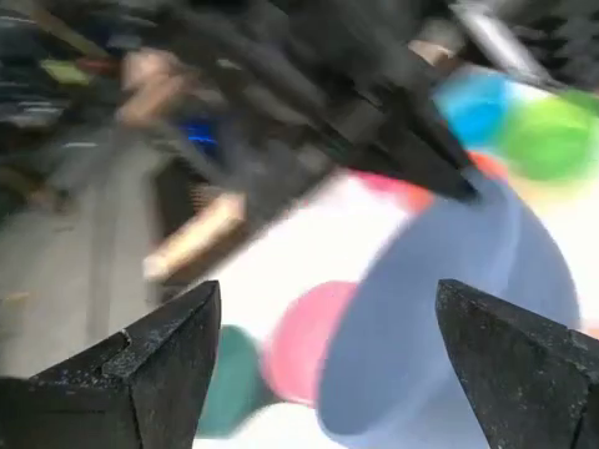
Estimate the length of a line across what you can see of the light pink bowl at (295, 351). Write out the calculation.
Physical size ~ 14.3 cm
Edges: (281, 398), (322, 284)
Apparent size = sqrt((322 - 281)**2 + (398 - 284)**2) = 121 px
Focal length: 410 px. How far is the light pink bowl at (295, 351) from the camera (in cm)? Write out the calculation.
Depth = focal length * physical size / apparent size = 410 * 14.3 / 121 = 48.5 cm
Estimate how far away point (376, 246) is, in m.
0.59
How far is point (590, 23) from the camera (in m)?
0.72
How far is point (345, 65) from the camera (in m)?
0.20
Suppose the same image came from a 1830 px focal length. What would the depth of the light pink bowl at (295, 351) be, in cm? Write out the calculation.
Depth = focal length * physical size / apparent size = 1830 * 14.3 / 121 = 216.3 cm
